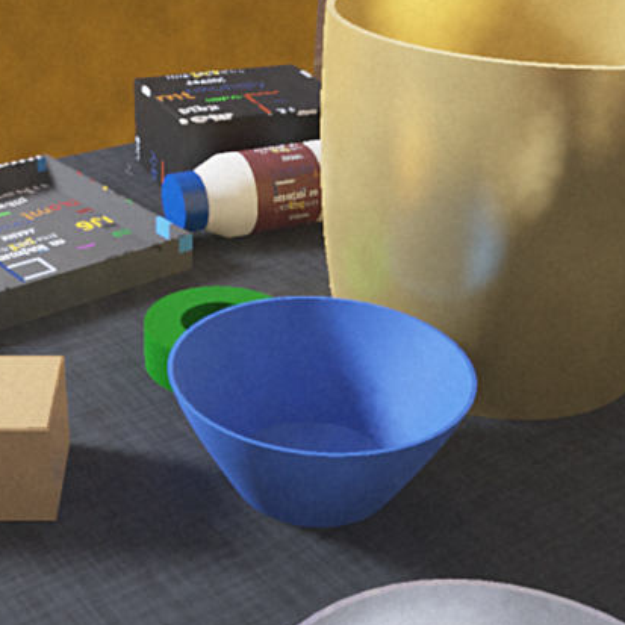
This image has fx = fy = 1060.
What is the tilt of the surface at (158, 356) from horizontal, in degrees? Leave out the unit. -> 90
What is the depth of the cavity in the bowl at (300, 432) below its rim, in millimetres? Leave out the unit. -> 41
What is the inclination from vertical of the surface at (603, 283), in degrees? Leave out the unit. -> 5
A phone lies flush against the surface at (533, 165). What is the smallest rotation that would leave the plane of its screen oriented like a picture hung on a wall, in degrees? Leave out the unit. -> 2
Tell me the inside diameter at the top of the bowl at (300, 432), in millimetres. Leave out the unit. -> 97
